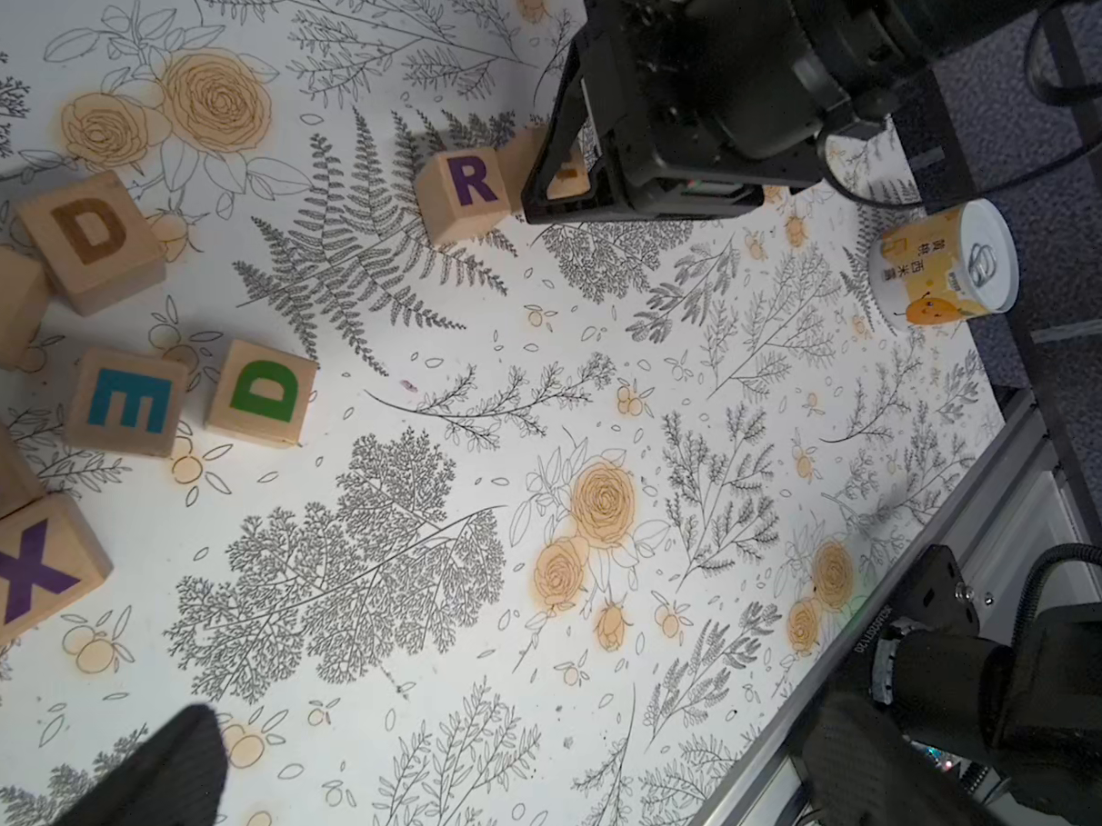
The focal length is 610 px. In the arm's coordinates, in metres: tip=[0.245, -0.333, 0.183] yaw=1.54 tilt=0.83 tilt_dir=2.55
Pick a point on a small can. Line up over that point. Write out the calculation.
Small can: at (944, 263)
Spot straight below the gripper: (298, 603)
Offset right in the image ≈ 0.390 m
Offset up in the image ≈ 0.182 m
Image right, in the arm's axes = (cos(yaw), sin(yaw)) = (cos(1.54), sin(1.54)) = (0.031, 1.000)
Image up, in the arm's axes = (-sin(yaw), cos(yaw)) = (-1.000, 0.031)
Move = offset right × image right + offset up × image up = 0.390 × (0.031, 1.000) + 0.182 × (-1.000, 0.031) = (-0.170, 0.396) m
Goal = tip + move = (0.245, -0.333) + (-0.170, 0.396) = (0.075, 0.063) m
Distance to move = √((-0.170)² + 0.396²) = 0.431 m
Lined up to begin with (within 0.02 m)? 0.431 ≥ 0.02, so no
